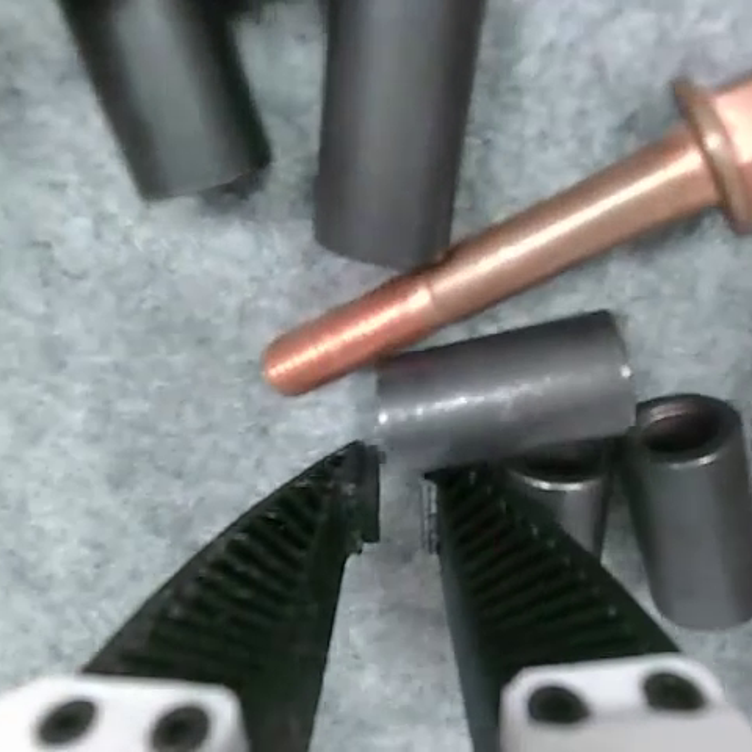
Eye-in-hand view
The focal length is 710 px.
Edge to edge, the dark sleeve at (503, 394) spans 0.017 metres.
Judging from the image, the dark sleeve at (503, 394) is about 0.035 metres long.
Straight-line distance, the dark sleeve at (503, 394) to the copper bolt at (550, 220): 0.024 metres.
The scene depth at the dark sleeve at (503, 394) is 0.097 metres.
